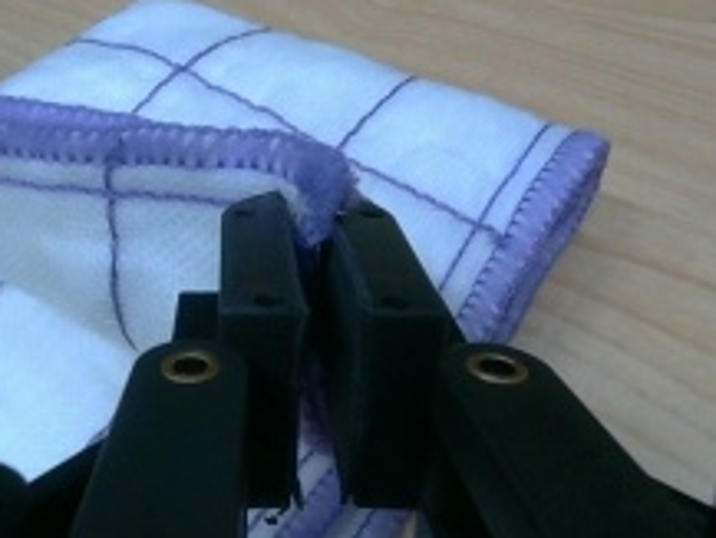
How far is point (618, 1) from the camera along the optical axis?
0.727ft

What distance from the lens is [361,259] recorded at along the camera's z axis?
0.086 metres

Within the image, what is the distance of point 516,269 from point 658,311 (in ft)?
0.130

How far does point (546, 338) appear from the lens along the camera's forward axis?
158 mm

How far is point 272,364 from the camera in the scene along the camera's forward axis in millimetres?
75

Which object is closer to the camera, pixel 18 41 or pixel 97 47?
pixel 97 47

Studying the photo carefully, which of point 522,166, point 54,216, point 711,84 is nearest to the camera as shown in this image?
point 54,216

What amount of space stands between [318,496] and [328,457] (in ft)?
0.042

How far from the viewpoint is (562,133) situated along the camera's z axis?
156 mm

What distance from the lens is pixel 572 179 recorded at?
149 mm

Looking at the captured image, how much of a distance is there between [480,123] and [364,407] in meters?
0.095

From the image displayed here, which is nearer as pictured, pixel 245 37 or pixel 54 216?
pixel 54 216

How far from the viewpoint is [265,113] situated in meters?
0.160

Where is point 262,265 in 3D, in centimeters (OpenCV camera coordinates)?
(-1.1, 0.0, 8.2)

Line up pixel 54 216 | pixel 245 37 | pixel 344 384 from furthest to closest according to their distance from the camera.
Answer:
1. pixel 245 37
2. pixel 54 216
3. pixel 344 384

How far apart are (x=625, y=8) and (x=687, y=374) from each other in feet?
0.386

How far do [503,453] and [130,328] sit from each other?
86 millimetres

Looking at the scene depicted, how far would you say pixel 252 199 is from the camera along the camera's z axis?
9.8 cm

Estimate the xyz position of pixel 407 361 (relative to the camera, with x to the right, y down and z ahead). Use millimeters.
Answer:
(5, 9, 77)

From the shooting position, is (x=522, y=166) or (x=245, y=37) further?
(x=245, y=37)

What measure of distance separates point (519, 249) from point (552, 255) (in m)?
0.016

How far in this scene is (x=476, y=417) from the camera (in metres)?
0.066

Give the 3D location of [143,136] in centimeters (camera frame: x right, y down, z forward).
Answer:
(-3.4, -2.1, 11.0)
